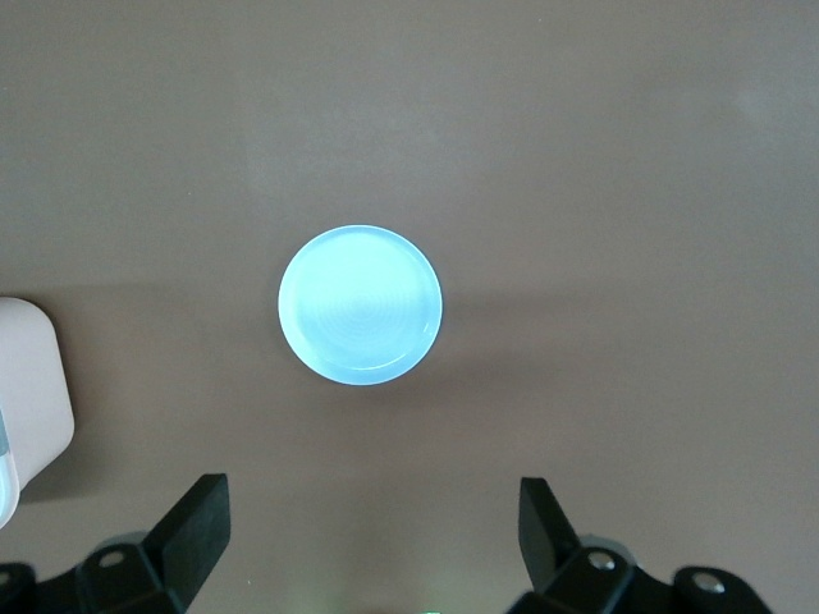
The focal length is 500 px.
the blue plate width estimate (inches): 7.3
